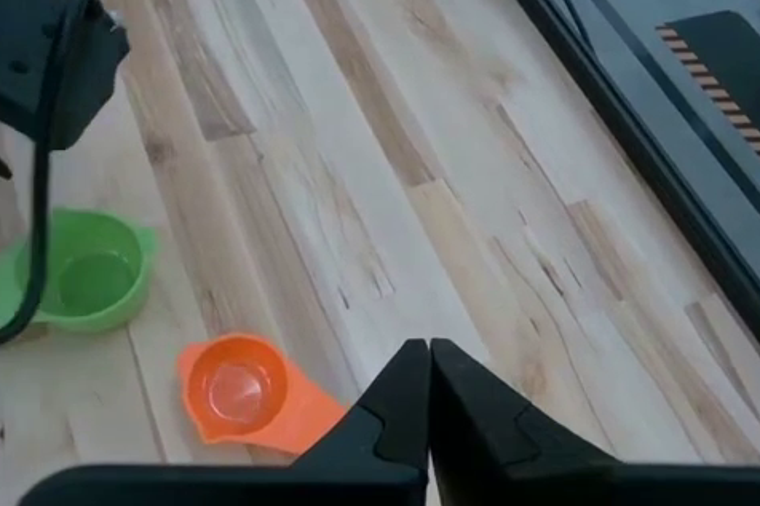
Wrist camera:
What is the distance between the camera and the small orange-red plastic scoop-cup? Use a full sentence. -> The scene depth at the small orange-red plastic scoop-cup is 0.31m.
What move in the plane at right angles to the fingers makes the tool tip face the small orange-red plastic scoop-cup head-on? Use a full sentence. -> Lining the jaws up with the small orange-red plastic scoop-cup requires a translation of 0.09m left and 0.13m down.
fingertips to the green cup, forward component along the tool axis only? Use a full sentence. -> In the pointing direction, the distance still to close between the jaws and the green cup is 0.23m.
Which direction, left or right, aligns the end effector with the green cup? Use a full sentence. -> From the hand's current position, the green cup is to the left.
